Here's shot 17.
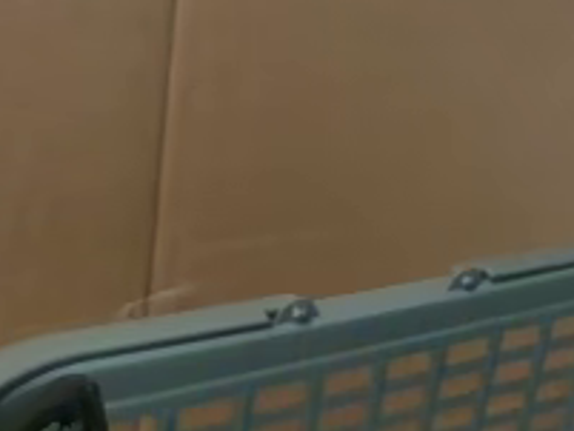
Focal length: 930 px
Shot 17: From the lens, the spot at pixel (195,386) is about 43 centimeters away.
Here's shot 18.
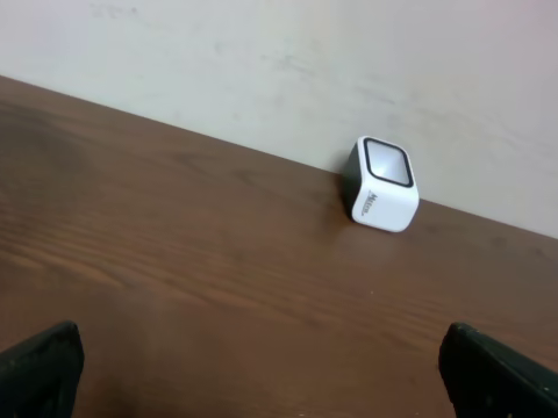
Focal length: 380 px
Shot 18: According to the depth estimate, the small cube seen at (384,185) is 50 centimeters from the camera.
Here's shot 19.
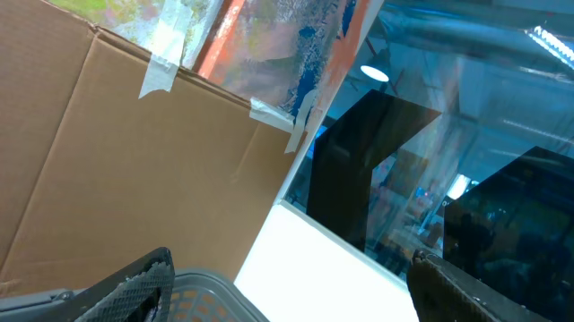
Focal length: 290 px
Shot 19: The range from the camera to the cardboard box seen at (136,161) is 49 centimeters.
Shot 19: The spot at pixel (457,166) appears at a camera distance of 70 centimeters.
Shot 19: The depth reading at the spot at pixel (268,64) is 63 centimeters.
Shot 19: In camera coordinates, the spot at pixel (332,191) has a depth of 85 centimeters.
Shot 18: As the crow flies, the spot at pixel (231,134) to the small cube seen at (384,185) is 25 centimeters.
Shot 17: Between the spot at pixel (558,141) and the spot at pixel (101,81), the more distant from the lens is the spot at pixel (558,141).
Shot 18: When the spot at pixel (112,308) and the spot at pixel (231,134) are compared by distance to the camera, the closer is the spot at pixel (112,308).
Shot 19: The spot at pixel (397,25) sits 83 centimeters from the camera.
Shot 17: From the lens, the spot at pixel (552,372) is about 53 centimeters away.
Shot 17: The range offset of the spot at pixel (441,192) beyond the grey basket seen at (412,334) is 16 centimeters.
